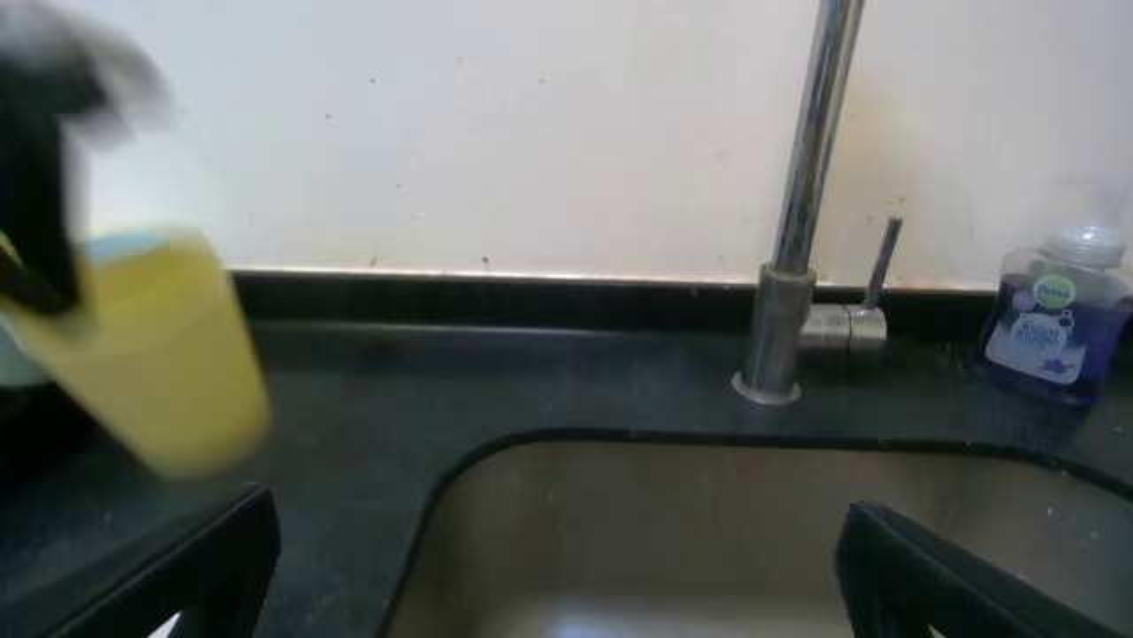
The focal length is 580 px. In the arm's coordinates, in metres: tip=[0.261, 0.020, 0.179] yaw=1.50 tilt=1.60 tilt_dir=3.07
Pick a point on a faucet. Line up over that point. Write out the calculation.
Faucet: pixel (792, 325)
Where the gripper would land: below the image
Error right in the image ≈ 0.146 m
Error up in the image ≈ 0.273 m
Image right, in the arm's axes = (cos(yaw), sin(yaw)) = (cos(1.50), sin(1.50)) = (0.071, 0.997)
Image up, in the arm's axes = (-sin(yaw), cos(yaw)) = (-0.997, 0.071)
Move = error right × image right + error up × image up = 0.146 × (0.071, 0.997) + 0.273 × (-0.997, 0.071) = (-0.262, 0.165) m
New position = tip + move = (0.261, 0.020) + (-0.262, 0.165) = (-0.001, 0.185) m
Distance to move = √((-0.262)² + 0.165²) = 0.310 m
Already lined up (within 0.02 m)? 0.310 ≥ 0.02, so no
